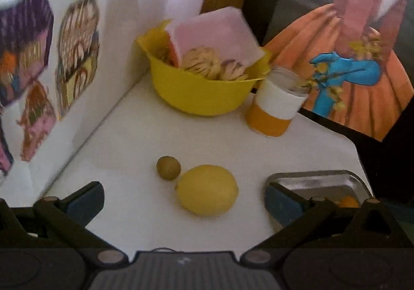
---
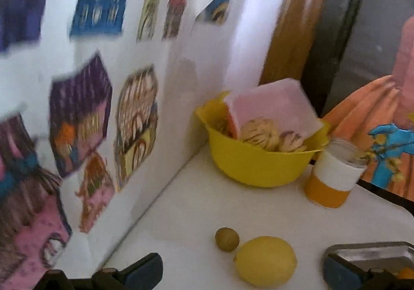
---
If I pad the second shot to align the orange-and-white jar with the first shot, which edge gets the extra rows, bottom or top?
Bottom
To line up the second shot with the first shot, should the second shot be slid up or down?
Up
